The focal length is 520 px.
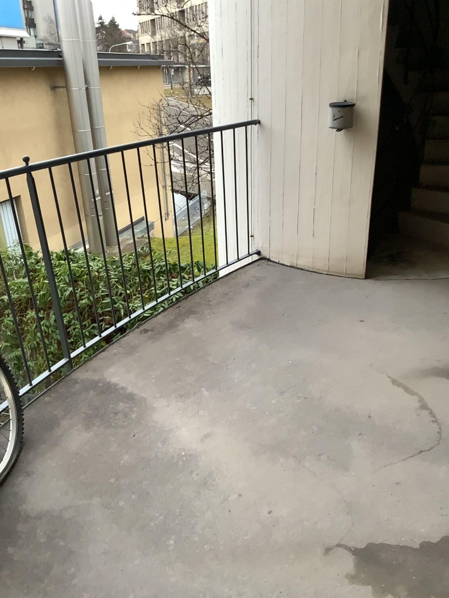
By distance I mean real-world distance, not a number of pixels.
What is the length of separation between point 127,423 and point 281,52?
2.53 metres

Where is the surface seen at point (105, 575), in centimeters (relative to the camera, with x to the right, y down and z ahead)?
(-35, 81, 155)

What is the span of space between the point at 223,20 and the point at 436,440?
3169mm

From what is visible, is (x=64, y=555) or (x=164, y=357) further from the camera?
(x=164, y=357)

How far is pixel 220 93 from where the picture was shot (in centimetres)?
391

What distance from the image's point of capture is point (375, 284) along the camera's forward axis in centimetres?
353

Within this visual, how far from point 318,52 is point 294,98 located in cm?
32

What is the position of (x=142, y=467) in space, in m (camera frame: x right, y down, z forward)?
(-0.31, 0.63, 1.95)

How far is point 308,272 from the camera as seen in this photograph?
376cm

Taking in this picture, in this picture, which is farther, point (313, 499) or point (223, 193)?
point (223, 193)

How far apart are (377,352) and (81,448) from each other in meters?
1.53

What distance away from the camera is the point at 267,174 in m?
3.74

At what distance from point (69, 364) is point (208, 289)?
122 cm

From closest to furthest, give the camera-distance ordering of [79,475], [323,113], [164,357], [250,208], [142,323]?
1. [79,475]
2. [164,357]
3. [142,323]
4. [323,113]
5. [250,208]

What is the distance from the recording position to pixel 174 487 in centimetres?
186

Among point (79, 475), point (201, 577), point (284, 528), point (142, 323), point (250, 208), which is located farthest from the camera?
point (250, 208)

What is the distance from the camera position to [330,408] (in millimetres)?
2273

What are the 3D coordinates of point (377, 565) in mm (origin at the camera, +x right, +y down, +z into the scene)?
(455, 793, 1559)

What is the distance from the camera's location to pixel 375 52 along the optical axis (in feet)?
10.2

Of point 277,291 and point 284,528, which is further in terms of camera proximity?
point 277,291

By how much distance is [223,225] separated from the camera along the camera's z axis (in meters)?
4.23

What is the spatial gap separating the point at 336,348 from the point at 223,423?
862 millimetres

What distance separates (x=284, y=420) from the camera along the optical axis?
2.20 metres
